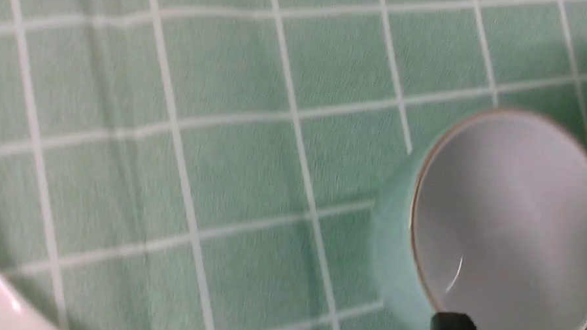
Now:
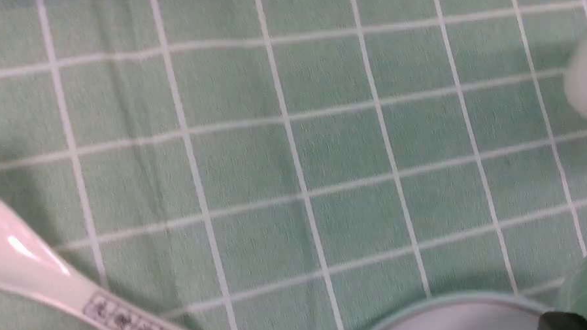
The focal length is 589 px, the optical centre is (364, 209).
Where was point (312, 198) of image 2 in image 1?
[322, 218]
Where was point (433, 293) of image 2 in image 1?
out of view
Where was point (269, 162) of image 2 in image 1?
[273, 172]
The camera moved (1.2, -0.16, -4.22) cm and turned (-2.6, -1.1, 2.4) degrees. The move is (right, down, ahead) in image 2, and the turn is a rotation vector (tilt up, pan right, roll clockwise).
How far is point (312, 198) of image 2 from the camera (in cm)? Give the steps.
In image 1: (322, 218)
Lens distortion: small
Corrected for the turn = (322, 218) rotated by (2.6, 1.1, -2.4) degrees = (333, 193)
Disparity in x = 333 - 312 = 21 px
Pixels from centre = 333 - 364 = -31 px
Depth = (focal length * move right - pixels from centre * move ahead) / disparity = (589 * 1.2 - (-31) * (-4.22)) / 21 = (706.8 - 130.82) / 21 = 575.98 / 21 = 27.4 cm
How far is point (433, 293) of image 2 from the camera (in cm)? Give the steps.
In image 1: out of view, so can't triangulate
Estimated depth ~ 28.9 cm
